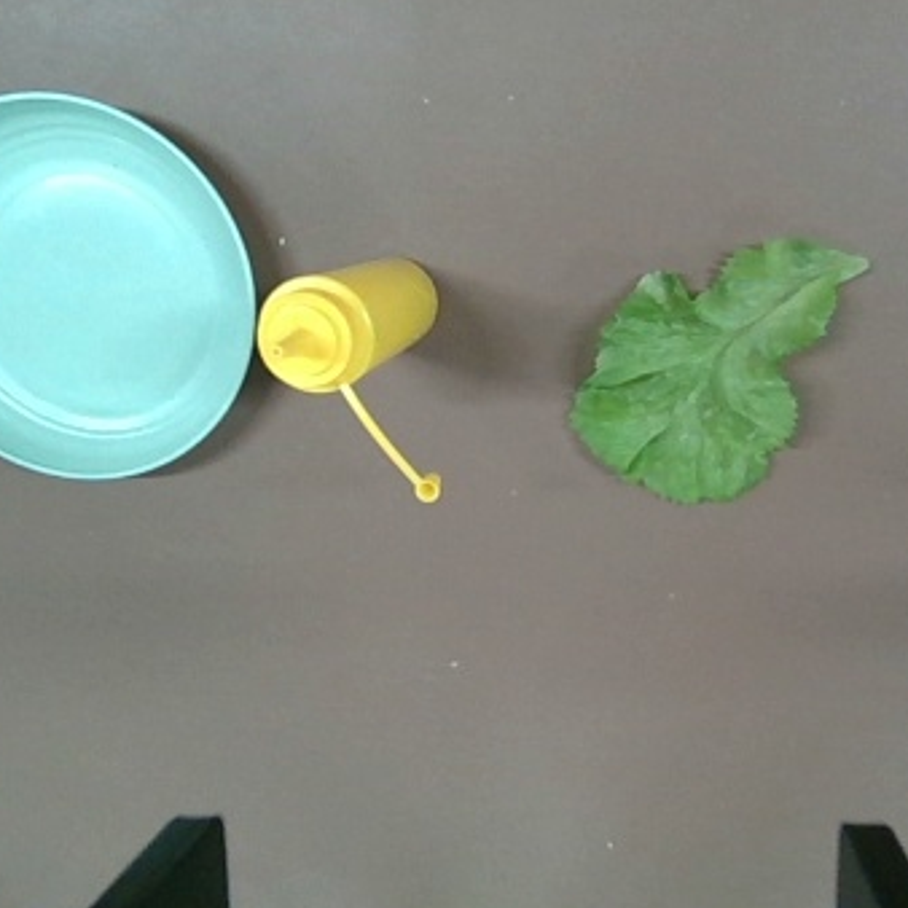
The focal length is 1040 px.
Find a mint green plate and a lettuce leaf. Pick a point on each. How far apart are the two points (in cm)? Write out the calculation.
Mint green plate: at (65, 286), depth ≈ 55.2 cm
Lettuce leaf: at (705, 369), depth ≈ 54.5 cm
Gap across the image ≈ 34.3 cm
Depth gap = 55.2 - 54.5 = 0.7 cm
Distance = √(gap across the image² + depth gap²) = √(34.3² + 0.7²) = 34.3 cm
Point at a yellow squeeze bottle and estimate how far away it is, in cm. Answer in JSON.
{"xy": [347, 326], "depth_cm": 40.6}
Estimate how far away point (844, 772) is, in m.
0.620
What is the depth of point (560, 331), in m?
0.555
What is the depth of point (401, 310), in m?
0.474
